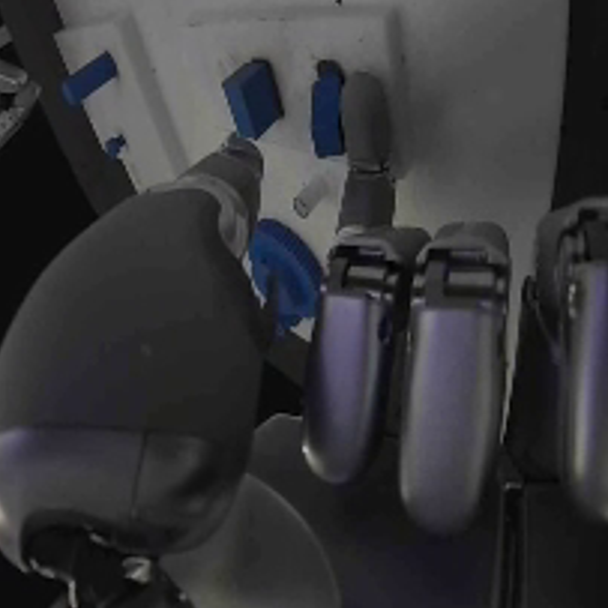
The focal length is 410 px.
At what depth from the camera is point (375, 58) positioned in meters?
0.12

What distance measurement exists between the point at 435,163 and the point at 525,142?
0.117 feet

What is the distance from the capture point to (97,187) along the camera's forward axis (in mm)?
563

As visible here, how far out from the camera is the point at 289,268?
0.24m

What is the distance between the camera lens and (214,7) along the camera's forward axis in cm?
15.8

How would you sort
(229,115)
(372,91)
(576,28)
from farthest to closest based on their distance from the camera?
(229,115) → (372,91) → (576,28)

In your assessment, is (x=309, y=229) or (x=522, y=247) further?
(x=309, y=229)

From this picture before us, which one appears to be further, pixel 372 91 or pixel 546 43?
pixel 372 91

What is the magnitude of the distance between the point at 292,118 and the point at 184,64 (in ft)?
0.29

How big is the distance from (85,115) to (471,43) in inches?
17.95

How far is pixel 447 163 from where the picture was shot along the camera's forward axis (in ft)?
0.44

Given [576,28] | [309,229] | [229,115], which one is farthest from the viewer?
[309,229]

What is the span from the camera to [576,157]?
106 millimetres

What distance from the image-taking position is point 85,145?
0.48 m

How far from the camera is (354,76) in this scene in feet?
0.39

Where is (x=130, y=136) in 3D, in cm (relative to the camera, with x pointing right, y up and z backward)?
(-13.8, 10.2, -28.8)

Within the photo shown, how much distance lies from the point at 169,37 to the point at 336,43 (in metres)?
0.13

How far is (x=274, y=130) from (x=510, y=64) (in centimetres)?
10.8

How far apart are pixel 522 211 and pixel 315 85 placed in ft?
0.26

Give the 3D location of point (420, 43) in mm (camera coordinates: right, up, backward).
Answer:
(38, 64, -112)

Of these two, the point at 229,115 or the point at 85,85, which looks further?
the point at 85,85

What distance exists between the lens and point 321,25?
120mm

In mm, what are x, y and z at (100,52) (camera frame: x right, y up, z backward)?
(-146, 136, -238)
